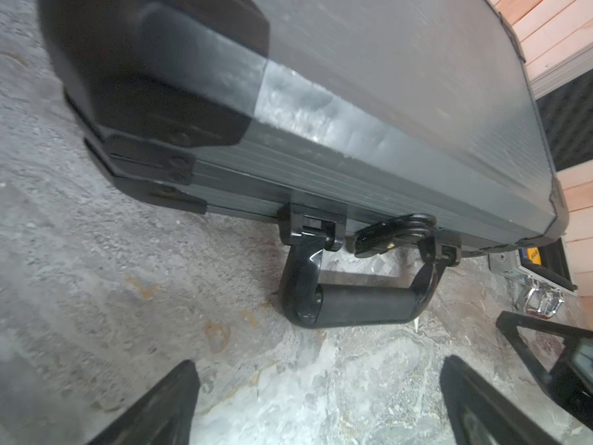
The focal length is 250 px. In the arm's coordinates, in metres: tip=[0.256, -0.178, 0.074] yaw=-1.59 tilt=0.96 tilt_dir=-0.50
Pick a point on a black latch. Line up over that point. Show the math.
Black latch: pixel (390, 235)
Going straight down, the gripper lands at: (262, 354)
Offset right in the image ≈ 0.058 m
Offset up in the image ≈ 0.063 m
Image right, in the arm's axes = (cos(yaw), sin(yaw)) = (cos(-1.59), sin(-1.59)) = (-0.019, -1.000)
Image up, in the arm's axes = (-sin(yaw), cos(yaw)) = (1.000, -0.019)
Move = offset right × image right + offset up × image up = 0.058 × (-0.019, -1.000) + 0.063 × (1.000, -0.019) = (0.062, -0.059) m
Goal = tip + move = (0.256, -0.178) + (0.062, -0.059) = (0.318, -0.237) m
Distance to move = √(0.062² + (-0.059)²) = 0.086 m
Lined up before the move (within 0.02 m)? 0.086 ≥ 0.02, so no
